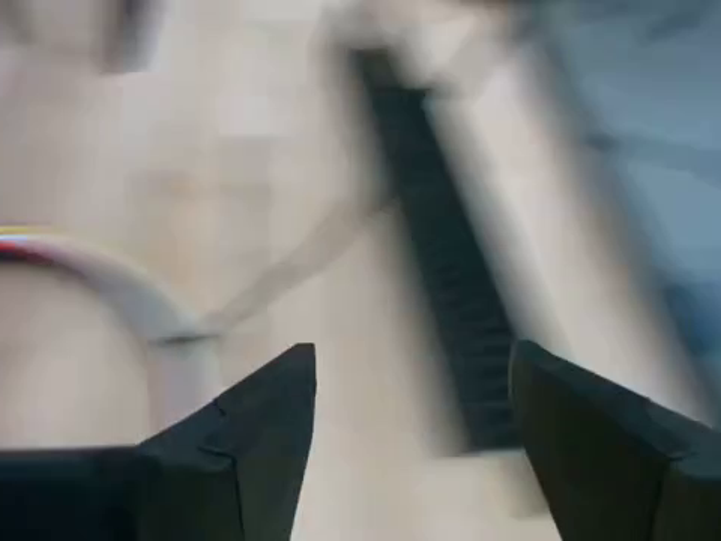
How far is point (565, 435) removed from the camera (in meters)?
0.08

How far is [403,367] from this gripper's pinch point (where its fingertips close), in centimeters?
22.4

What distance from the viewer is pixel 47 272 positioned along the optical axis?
0.890ft

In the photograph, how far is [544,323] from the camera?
400 millimetres

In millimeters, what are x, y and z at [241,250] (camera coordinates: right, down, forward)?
(-80, -13, 327)

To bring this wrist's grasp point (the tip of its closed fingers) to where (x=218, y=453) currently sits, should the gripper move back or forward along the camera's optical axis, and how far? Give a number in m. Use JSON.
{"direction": "back", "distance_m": 0.050}

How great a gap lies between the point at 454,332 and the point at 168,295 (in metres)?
0.20

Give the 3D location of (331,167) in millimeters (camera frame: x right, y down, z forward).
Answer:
(-24, -84, 399)

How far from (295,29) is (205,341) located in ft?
1.11

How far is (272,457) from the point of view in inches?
2.84

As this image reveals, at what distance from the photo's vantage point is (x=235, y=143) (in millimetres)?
373

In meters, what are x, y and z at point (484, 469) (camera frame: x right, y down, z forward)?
(0.080, 0.128, 0.311)

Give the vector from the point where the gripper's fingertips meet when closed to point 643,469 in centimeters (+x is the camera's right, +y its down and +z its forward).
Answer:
(2.5, 0.6, -4.7)

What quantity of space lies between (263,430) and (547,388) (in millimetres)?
51

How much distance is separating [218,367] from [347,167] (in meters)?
0.20

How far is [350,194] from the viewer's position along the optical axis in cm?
39.1

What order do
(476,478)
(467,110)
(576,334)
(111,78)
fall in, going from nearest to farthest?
(476,478), (111,78), (576,334), (467,110)

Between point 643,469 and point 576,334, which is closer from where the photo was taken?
point 643,469

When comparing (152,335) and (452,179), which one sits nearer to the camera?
(152,335)

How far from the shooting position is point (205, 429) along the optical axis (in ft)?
0.21

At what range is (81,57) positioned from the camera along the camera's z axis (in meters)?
0.36

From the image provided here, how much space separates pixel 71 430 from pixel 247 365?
0.09m

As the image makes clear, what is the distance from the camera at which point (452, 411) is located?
325 millimetres

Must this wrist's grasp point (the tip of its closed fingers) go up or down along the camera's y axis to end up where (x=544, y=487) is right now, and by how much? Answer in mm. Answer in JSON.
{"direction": "down", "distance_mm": 21}

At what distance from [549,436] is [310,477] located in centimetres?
21.0

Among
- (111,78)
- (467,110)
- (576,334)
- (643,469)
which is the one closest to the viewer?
(643,469)

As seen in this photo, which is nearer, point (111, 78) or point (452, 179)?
point (111, 78)
